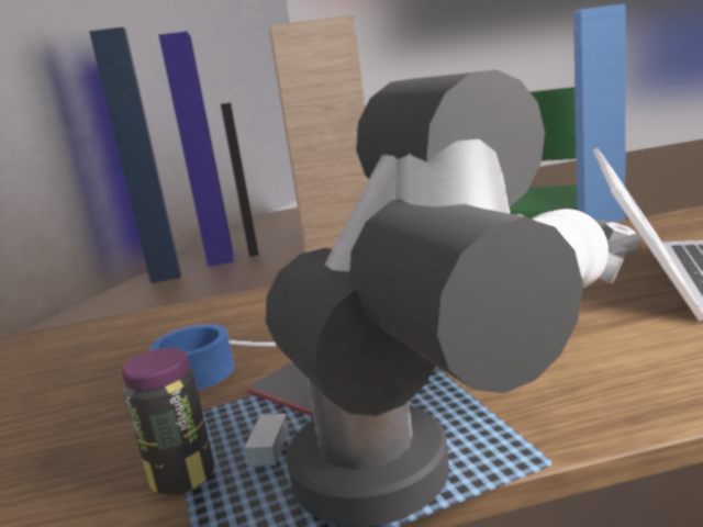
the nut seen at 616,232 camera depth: 60.2 centimetres
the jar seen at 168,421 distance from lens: 52.6 centimetres
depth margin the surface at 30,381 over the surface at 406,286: 46.8 centimetres
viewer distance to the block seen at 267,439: 58.2 centimetres
